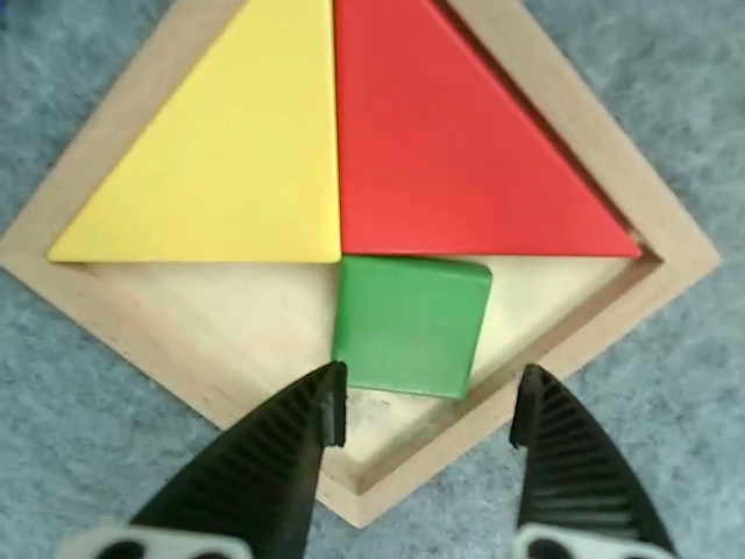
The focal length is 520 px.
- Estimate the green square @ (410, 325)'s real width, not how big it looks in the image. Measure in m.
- 0.035 m
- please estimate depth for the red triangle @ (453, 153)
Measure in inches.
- 4.4 in
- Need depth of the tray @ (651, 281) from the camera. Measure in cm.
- 12.1 cm
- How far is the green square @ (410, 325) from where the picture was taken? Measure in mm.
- 126 mm
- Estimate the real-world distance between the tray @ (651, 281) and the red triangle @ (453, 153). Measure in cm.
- 5.5 cm
